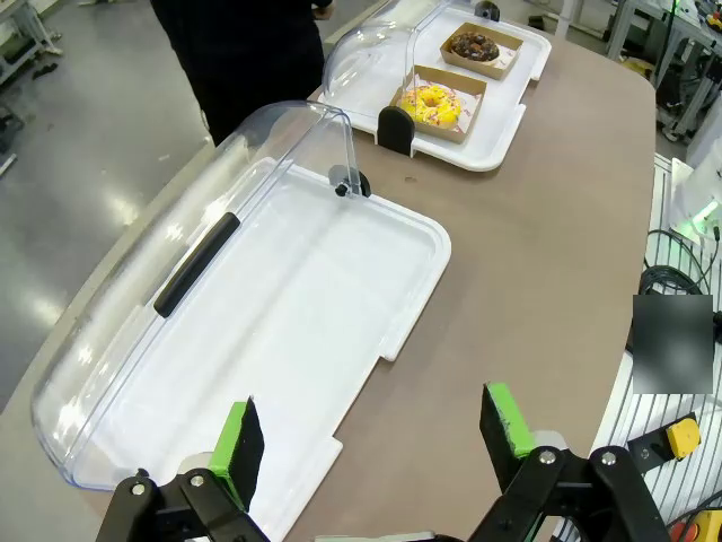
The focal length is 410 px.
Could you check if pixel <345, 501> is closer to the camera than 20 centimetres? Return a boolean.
False
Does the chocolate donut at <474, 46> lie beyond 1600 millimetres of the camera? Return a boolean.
False
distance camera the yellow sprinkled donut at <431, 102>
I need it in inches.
23.4
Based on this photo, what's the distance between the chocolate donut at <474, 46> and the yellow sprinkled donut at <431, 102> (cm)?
20.2
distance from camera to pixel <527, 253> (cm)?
49.9
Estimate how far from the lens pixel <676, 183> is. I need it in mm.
711
